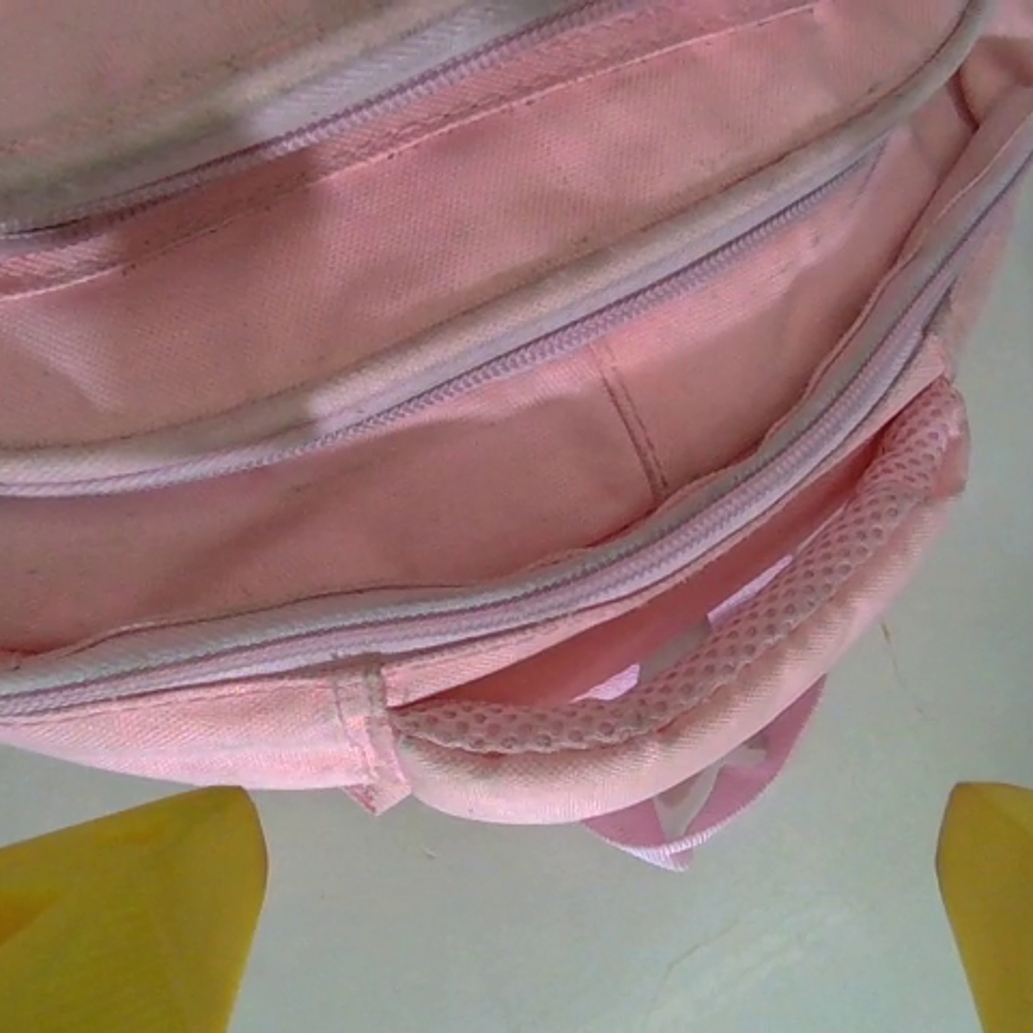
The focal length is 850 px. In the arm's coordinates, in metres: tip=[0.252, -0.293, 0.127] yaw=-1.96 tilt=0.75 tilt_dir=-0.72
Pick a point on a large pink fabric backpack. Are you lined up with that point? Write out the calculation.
Large pink fabric backpack: pixel (386, 558)
Going straight down, the gripper lands at: (519, 800)
Gap right in the picture ≈ -0.023 m
Gap up in the picture ≈ 0.039 m
Picture right, in the arm's axes = (cos(yaw), sin(yaw)) = (cos(-1.96), sin(-1.96)) = (-0.379, -0.925)
Picture up, in the arm's axes = (-sin(yaw), cos(yaw)) = (0.925, -0.379)
Move = gap right × picture right + gap up × picture up = -0.023 × (-0.379, -0.925) + 0.039 × (0.925, -0.379) = (0.045, 0.006) m
Target = tip + move = (0.252, -0.293) + (0.045, 0.006) = (0.297, -0.287) m
Length of the move = √(0.045² + 0.006²) = 0.045 m
Lined up (within 0.02 m)? 0.045 ≥ 0.02, so no
